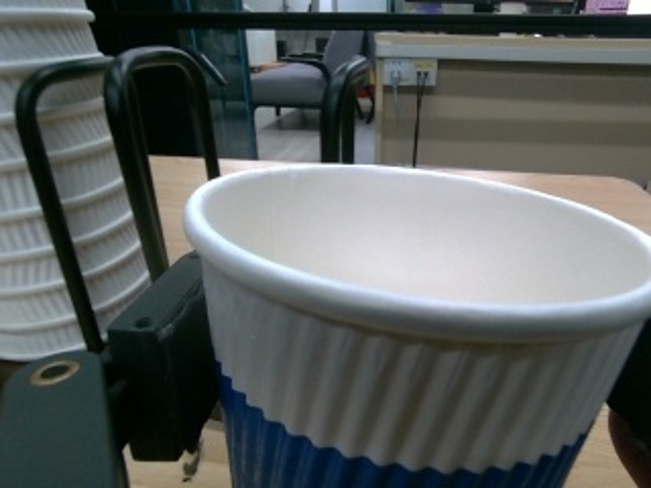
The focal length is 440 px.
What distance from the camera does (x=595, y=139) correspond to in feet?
4.443

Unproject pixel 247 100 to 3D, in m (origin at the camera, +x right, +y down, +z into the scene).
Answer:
(-0.353, -0.660, 2.069)

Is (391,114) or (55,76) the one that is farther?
(391,114)

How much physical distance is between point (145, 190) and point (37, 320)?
8.6 centimetres

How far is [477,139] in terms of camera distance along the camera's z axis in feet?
4.738

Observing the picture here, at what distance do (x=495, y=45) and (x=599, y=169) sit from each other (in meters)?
0.541

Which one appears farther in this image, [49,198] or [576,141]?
[576,141]

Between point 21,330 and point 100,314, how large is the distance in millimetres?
30

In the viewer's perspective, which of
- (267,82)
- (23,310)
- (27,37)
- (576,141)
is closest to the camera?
(27,37)

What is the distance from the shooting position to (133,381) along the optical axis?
0.220 ft

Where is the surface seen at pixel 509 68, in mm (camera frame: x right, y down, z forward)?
(575, -549, 1327)

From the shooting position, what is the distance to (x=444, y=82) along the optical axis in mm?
1389

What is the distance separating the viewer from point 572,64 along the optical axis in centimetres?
127.8

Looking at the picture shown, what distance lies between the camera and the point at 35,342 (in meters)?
0.197

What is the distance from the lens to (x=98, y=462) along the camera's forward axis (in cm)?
4.9

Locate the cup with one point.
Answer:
(424, 336)

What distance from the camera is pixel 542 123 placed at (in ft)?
4.503

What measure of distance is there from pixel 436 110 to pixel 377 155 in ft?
0.826
